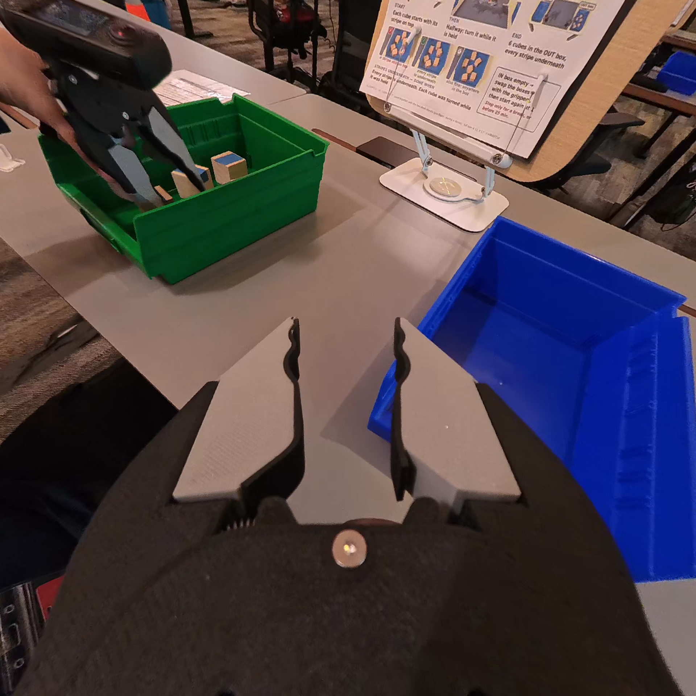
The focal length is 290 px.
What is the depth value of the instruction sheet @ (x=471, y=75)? 15.2 in
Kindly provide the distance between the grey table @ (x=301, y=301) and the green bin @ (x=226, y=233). 5.1 in
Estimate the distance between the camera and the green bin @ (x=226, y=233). 14.8 in
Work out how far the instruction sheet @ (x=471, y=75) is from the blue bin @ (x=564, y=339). 14.6 in
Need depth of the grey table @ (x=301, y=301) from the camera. 15.0 in
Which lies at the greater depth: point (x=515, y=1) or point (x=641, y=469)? point (x=515, y=1)
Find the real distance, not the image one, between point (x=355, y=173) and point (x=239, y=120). 8.6 in
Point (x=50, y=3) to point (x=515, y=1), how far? 17.8 in
